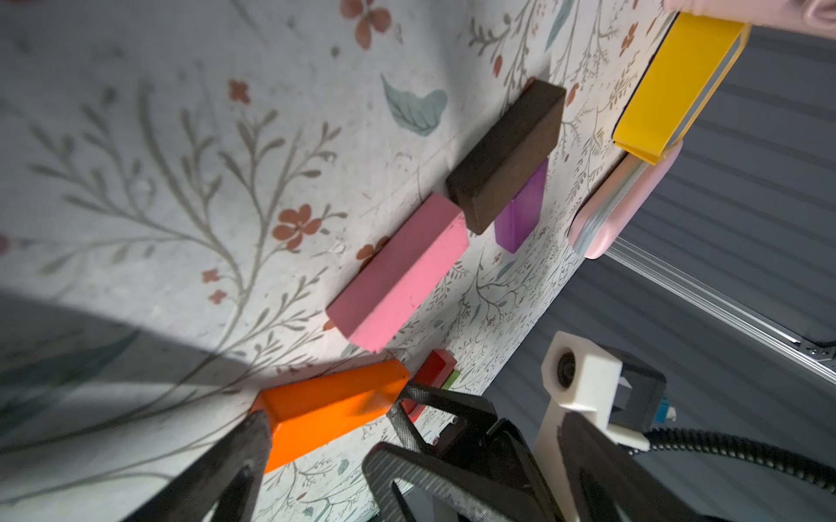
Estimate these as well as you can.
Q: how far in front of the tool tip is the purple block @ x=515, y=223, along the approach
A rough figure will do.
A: Approximately 9 centimetres.
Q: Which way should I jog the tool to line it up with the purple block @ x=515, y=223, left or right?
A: Right.
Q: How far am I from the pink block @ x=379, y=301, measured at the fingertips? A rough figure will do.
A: Approximately 4 centimetres.
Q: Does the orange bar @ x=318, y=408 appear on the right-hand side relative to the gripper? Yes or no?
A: No.
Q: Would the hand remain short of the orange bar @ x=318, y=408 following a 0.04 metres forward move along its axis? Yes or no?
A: No.
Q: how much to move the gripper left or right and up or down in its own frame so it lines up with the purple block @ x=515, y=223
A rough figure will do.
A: 5 centimetres to the right, 3 centimetres up.
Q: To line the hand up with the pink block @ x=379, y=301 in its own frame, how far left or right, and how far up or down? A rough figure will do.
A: 1 centimetre to the left, 3 centimetres up.
